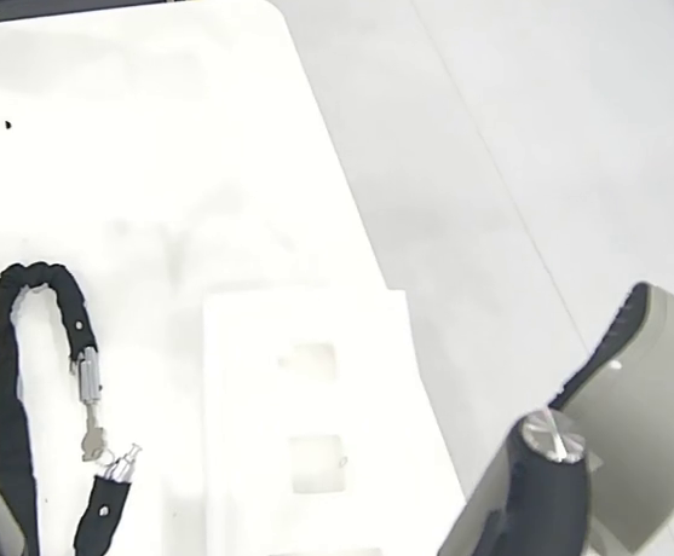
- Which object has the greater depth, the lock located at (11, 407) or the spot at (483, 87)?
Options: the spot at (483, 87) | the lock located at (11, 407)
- the spot at (483, 87)
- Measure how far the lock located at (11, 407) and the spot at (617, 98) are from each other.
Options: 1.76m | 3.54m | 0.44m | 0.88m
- 1.76m
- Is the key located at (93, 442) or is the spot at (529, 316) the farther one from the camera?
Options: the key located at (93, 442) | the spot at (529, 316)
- the spot at (529, 316)
